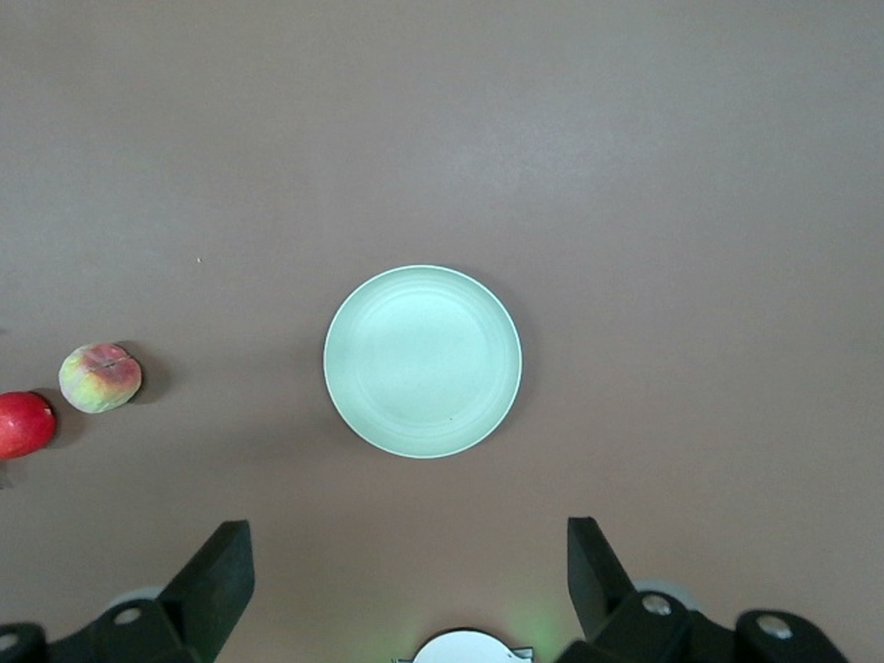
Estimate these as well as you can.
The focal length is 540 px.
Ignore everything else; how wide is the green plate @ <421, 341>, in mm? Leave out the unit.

223

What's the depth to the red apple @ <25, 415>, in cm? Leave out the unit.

60

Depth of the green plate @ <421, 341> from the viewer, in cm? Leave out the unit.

62

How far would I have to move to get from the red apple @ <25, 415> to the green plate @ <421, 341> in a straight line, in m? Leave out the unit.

0.45

